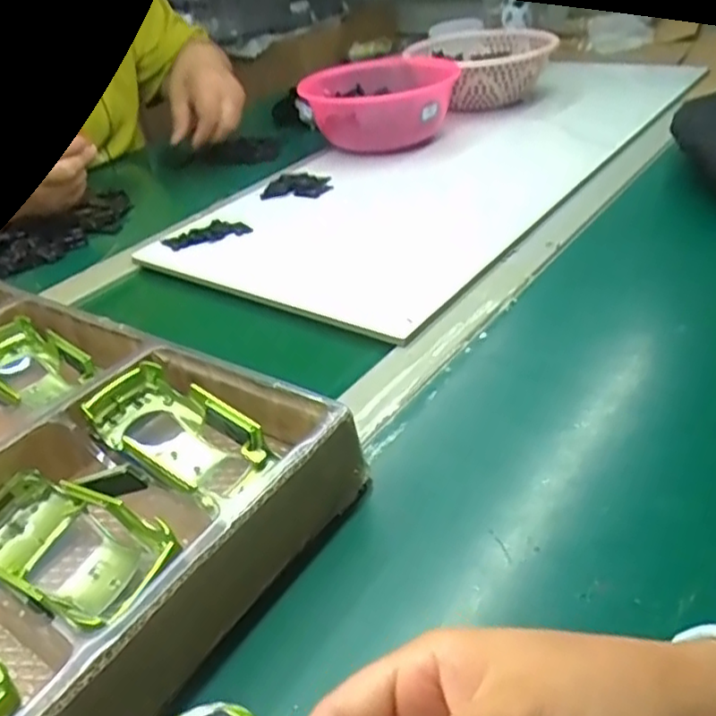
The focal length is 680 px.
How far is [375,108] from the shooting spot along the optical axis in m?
0.741

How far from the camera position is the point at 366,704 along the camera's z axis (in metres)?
0.190

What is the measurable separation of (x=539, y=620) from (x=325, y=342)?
27.4 cm

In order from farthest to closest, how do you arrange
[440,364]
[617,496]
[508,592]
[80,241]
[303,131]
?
[303,131], [80,241], [617,496], [440,364], [508,592]

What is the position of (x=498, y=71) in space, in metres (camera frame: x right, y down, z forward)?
(0.173, -0.352, 0.831)

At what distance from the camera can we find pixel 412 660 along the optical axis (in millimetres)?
196

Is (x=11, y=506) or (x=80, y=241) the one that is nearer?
(x=11, y=506)

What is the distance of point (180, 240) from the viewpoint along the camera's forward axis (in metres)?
0.654

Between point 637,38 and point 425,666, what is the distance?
1084mm

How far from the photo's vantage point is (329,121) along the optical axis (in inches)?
30.83

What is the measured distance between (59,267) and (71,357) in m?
0.263

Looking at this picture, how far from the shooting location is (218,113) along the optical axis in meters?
0.771

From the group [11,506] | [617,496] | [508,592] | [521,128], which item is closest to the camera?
[508,592]

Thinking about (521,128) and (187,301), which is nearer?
(187,301)

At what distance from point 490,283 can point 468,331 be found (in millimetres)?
79

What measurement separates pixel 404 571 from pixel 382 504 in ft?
0.146

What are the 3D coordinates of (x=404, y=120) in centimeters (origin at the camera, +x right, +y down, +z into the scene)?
(5.2, -26.3, 74.9)

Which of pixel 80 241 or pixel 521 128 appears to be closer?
pixel 80 241

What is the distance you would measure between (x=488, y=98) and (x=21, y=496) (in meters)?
0.743

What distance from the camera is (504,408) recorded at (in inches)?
16.52

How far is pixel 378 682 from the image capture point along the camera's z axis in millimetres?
194

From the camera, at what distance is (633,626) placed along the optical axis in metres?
0.298

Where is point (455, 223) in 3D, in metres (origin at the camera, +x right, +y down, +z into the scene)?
(0.087, -0.120, 0.605)
